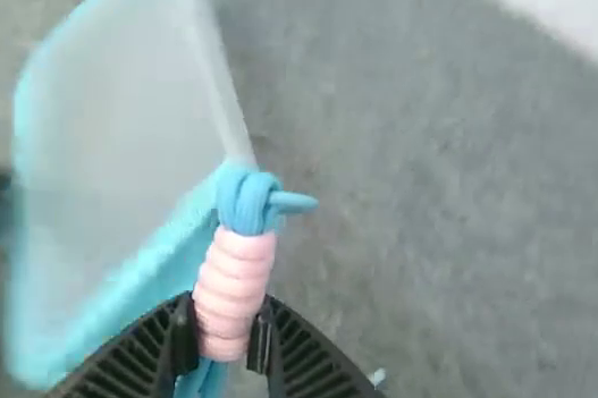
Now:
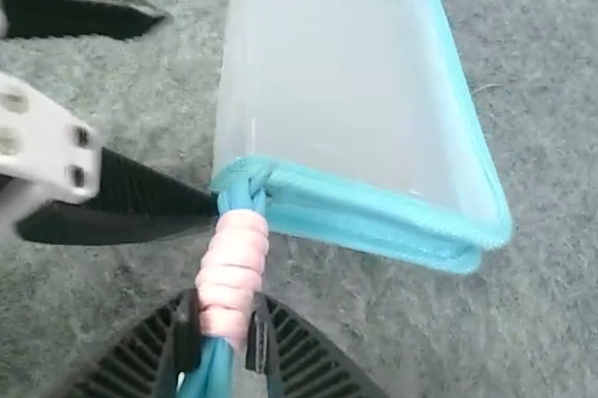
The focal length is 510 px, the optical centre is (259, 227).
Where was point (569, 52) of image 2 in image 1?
[323, 7]
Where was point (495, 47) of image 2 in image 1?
[257, 22]
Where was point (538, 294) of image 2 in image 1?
[363, 213]
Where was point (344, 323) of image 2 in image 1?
hidden
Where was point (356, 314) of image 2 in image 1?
hidden
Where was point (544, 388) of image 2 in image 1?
[395, 291]
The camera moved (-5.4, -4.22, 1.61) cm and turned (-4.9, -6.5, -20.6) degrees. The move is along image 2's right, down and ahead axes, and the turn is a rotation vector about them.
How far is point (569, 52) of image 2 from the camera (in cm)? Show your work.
Match in image 1: (323, 7)
Lens distortion: small
Without the rotation = (323, 7) rotated by (4.9, 6.5, 20.6) degrees = (473, -3)
Disparity in x = 473 - 569 = -96 px
Pixels from centre = 473 - 259 = 214 px
Depth = (focal length · move right - pixels from centre · move ahead) / disparity = (510 · (-5.4) - 214 · 1.61) / (-96) = (-2754 - 344.54) / (-96) = -3098.54 / (-96) = 32.3 cm
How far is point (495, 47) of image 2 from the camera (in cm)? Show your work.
Match in image 1: (257, 22)
Lens distortion: small
Without the rotation = (257, 22) rotated by (4.9, 6.5, 20.6) degrees = (399, -9)
Disparity in x = 399 - 495 = -96 px
Pixels from centre = 399 - 259 = 140 px
Depth = (focal length · move right - pixels from centre · move ahead) / disparity = (510 · (-5.4) - 140 · 1.61) / (-96) = (-2754 - 225.4) / (-96) = -2979.4 / (-96) = 31.0 cm
